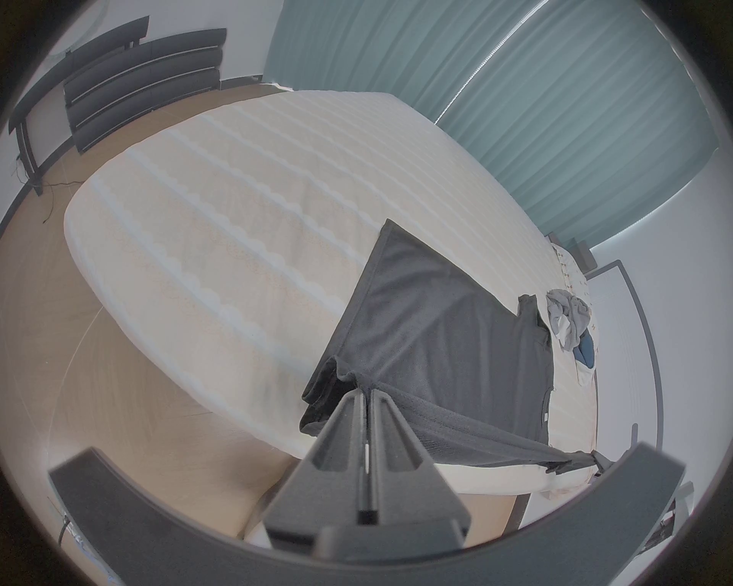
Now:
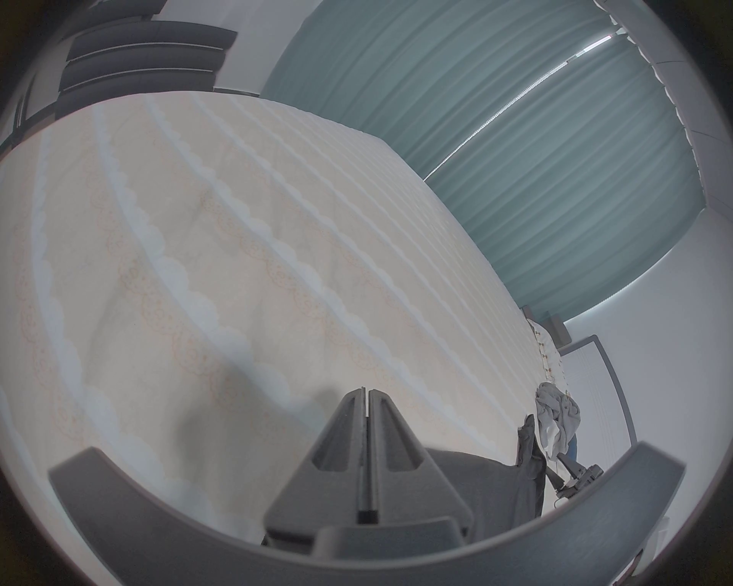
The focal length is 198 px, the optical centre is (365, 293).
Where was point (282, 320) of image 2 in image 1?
[364, 199]
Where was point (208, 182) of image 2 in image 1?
[313, 151]
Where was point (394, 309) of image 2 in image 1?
[411, 201]
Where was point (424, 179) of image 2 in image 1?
[436, 121]
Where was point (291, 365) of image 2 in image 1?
[371, 212]
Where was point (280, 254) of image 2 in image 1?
[356, 178]
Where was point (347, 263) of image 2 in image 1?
[385, 181]
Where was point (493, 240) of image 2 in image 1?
[510, 169]
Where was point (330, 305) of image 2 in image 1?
[381, 196]
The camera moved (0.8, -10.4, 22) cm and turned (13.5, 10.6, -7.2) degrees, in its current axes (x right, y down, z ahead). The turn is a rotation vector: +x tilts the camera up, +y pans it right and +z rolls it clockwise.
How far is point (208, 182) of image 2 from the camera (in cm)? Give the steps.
Same point in image 1: (313, 151)
Lens distortion: too large to triangulate
Depth by eye ≈ 13.2 cm
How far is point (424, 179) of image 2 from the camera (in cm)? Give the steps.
Same point in image 1: (436, 121)
Lens distortion: too large to triangulate
Depth by eye ≈ 119.9 cm
